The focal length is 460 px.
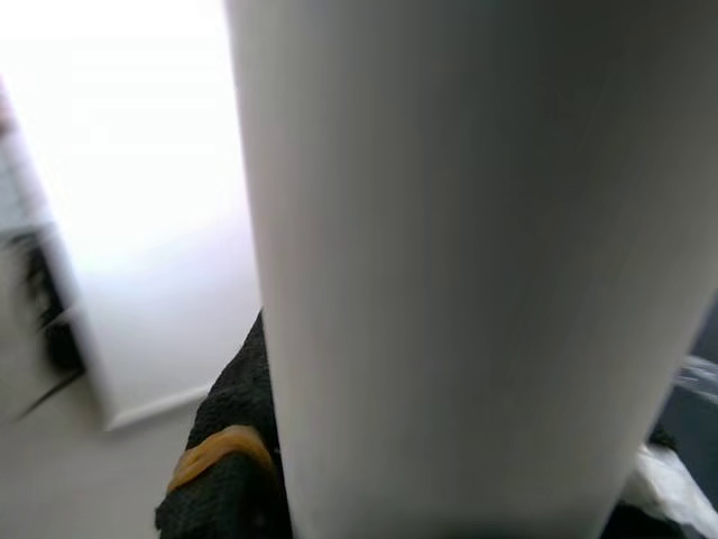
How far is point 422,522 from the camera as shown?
6.4 centimetres

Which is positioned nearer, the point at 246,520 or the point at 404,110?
the point at 404,110

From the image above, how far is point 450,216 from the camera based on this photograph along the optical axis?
0.045m

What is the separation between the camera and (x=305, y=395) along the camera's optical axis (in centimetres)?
6.2

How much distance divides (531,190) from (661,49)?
1.5 cm

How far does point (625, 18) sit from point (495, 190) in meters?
0.017

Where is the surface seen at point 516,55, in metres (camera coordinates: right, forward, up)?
(0.014, 0.040, 0.018)

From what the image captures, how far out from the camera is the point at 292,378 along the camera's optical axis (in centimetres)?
6.3

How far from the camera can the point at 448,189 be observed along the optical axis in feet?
0.145

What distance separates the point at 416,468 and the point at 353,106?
4.7cm

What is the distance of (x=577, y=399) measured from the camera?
0.054 metres

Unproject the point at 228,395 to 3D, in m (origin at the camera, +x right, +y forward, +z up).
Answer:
(-0.020, 0.070, -0.021)

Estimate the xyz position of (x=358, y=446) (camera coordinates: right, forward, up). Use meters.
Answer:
(0.000, 0.061, -0.025)

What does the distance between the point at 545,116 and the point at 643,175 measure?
11 millimetres

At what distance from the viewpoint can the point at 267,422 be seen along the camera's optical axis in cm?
6.9

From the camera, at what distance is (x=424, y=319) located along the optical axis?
1.98 inches

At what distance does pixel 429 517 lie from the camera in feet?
0.210

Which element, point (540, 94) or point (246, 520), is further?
point (246, 520)

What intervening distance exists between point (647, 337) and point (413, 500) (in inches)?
1.47

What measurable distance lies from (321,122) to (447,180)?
0.014 meters
